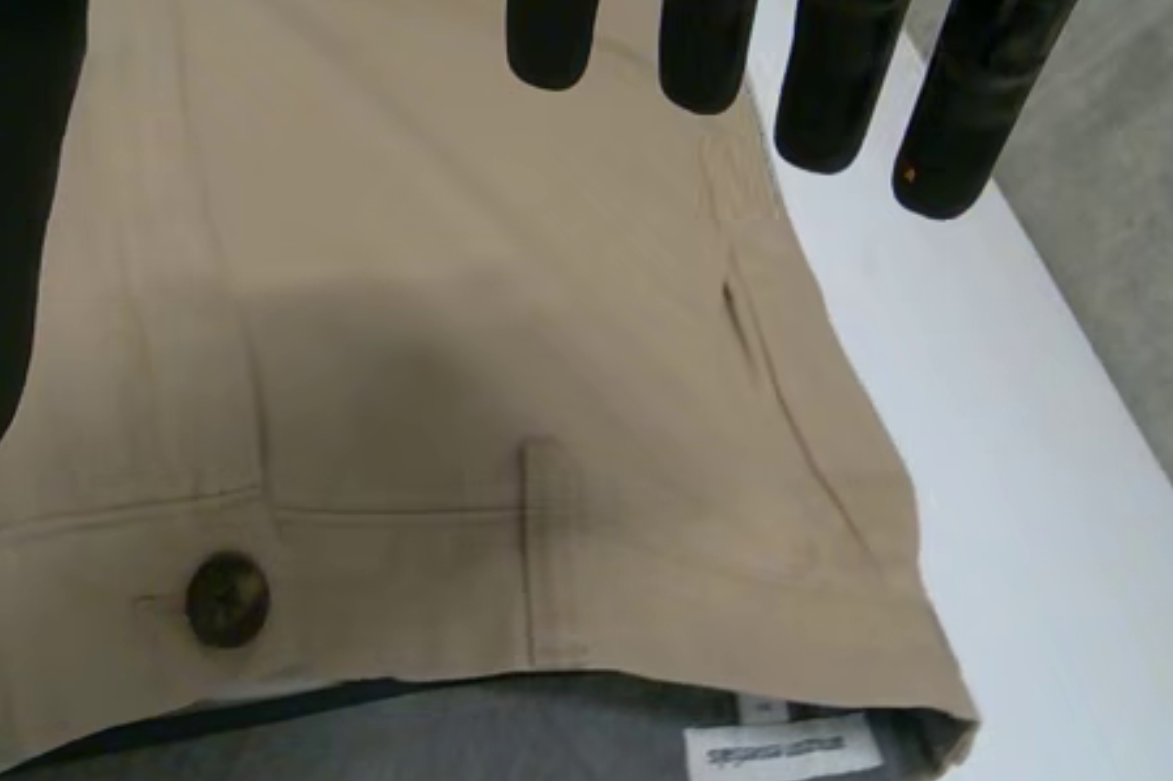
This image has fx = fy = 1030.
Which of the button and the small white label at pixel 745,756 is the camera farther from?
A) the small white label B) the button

A)

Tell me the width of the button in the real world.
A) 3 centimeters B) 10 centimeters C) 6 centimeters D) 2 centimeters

D)

